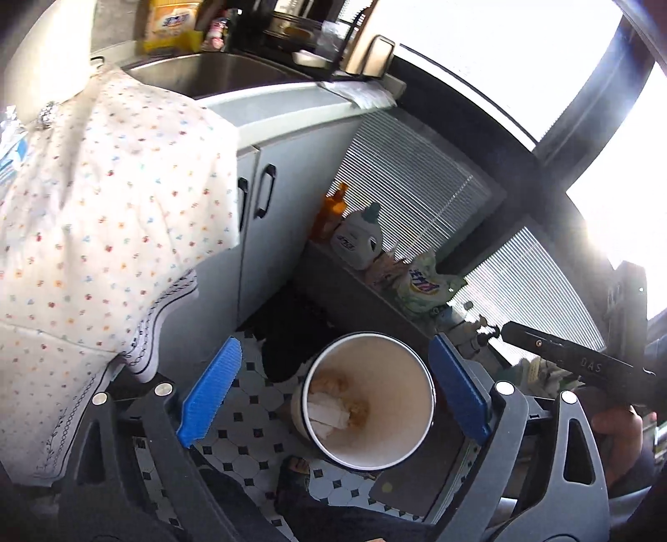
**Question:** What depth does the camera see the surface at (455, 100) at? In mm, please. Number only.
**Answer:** 503

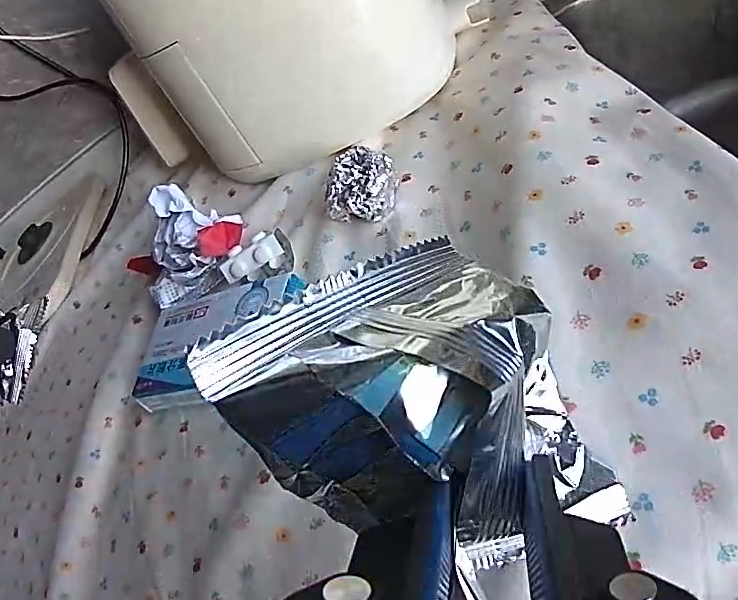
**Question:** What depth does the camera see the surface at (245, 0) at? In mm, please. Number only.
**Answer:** 336

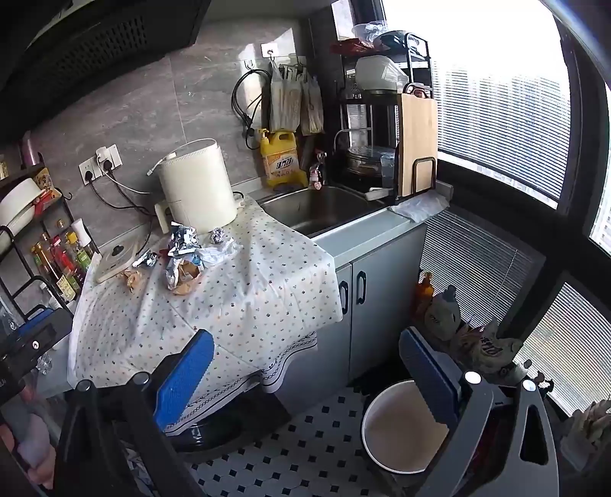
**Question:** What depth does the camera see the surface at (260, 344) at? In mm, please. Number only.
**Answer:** 481

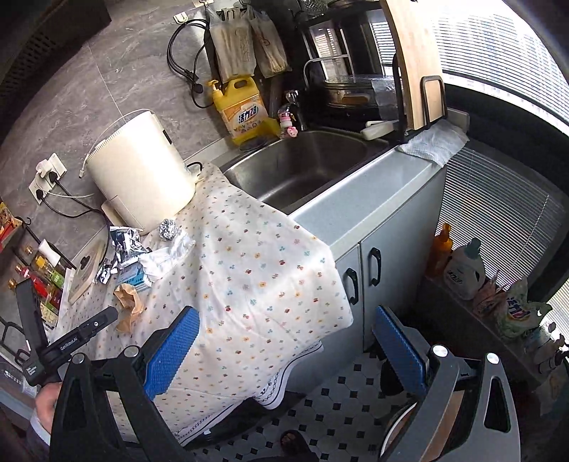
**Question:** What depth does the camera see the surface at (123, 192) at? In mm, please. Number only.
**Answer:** 373

